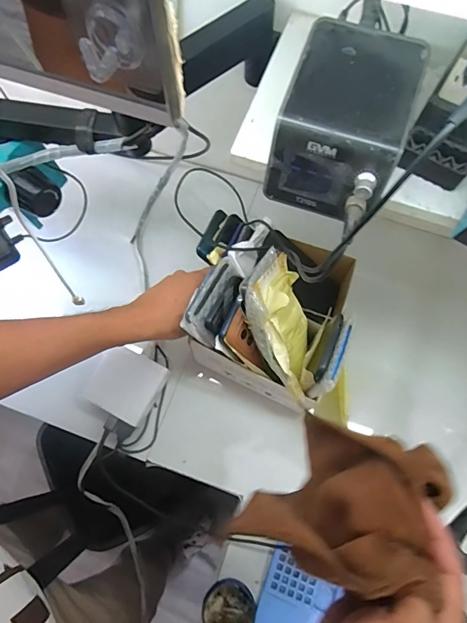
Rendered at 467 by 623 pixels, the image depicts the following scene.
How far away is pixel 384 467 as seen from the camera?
28.8 centimetres

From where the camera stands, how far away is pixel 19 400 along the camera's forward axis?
0.553 metres

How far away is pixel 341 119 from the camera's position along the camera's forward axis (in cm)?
28.0

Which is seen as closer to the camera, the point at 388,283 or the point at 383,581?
the point at 383,581

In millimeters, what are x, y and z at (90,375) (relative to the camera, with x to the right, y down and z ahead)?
(-196, 87, 547)

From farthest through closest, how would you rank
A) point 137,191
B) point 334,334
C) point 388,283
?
point 137,191 > point 388,283 > point 334,334

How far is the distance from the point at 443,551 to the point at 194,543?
1.042m

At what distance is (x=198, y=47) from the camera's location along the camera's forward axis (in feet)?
1.260

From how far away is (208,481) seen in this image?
0.530 meters

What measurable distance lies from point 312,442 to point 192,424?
206 millimetres

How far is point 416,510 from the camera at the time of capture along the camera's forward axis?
272 mm

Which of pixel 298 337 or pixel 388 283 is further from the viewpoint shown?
pixel 388 283

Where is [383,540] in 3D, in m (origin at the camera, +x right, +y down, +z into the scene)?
(0.098, 0.150, 0.263)

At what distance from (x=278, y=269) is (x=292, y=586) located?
376 mm

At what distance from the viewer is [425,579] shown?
0.829ft

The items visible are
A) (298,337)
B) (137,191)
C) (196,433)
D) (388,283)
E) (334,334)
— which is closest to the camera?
(334,334)

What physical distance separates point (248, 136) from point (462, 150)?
184 millimetres

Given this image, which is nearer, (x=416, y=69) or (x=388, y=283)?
(x=416, y=69)

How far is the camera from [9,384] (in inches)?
15.28

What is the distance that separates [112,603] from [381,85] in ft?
2.455

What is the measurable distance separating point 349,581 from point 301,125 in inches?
12.13

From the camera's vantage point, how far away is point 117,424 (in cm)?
52.9

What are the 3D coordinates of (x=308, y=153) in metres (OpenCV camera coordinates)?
(0.055, -0.116, 0.295)
